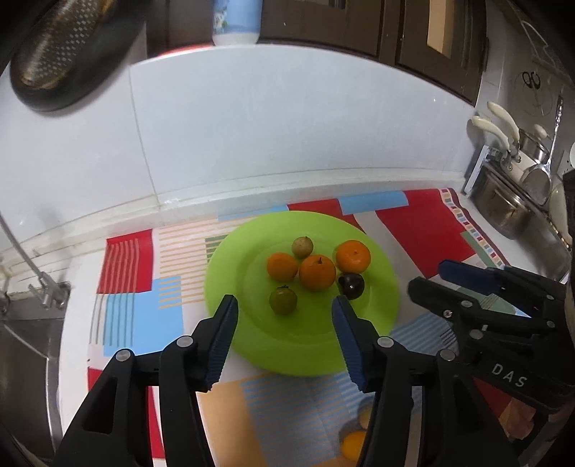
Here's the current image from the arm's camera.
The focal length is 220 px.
please estimate depth for the spot at (212, 103)
Use a full sentence.

From the lens, the spot at (212, 103) is about 21.1 centimeters away.

Taking 30 centimeters as the threshold, is the spot at (413, 300) beyond it from the camera?

no

closer to camera: the spot at (357, 70) or the spot at (130, 108)? Use a full sentence.

Comparing the spot at (357, 70) with the spot at (130, 108), the nearer to the camera is the spot at (130, 108).

In this image, is the spot at (355, 209) over 76 centimeters away from the camera?

no

So how far away from us is the spot at (114, 332) in this picture? Use a full sentence.

The camera sees the spot at (114, 332) at a depth of 18.2 centimeters.

